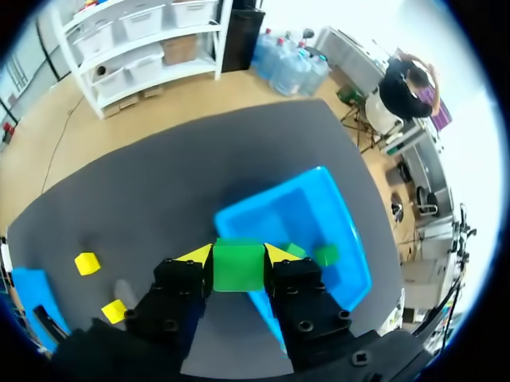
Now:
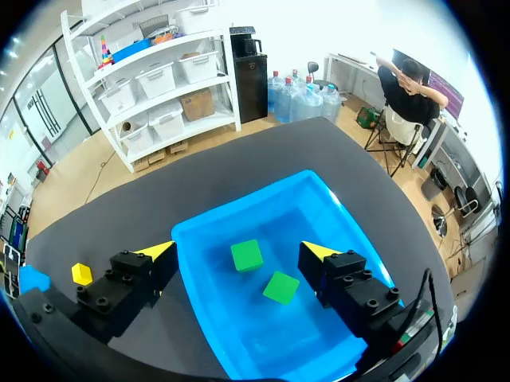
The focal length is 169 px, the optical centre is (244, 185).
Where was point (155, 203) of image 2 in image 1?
[164, 174]
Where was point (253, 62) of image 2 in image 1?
[249, 16]
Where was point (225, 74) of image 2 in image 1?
[217, 23]
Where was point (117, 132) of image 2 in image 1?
[89, 77]
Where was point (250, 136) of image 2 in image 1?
[258, 109]
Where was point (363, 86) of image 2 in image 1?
[352, 64]
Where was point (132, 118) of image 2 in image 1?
[108, 61]
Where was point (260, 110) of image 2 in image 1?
[243, 62]
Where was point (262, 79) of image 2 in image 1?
[253, 34]
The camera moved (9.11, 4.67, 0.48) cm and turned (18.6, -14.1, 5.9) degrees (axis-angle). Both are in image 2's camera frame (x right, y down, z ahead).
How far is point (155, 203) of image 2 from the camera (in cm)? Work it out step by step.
Same point in image 1: (164, 174)
Lens distortion: too large to triangulate
Estimated depth: about 26.1 cm
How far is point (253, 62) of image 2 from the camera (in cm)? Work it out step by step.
Same point in image 1: (249, 16)
Lens distortion: too large to triangulate
Estimated depth: about 116.9 cm
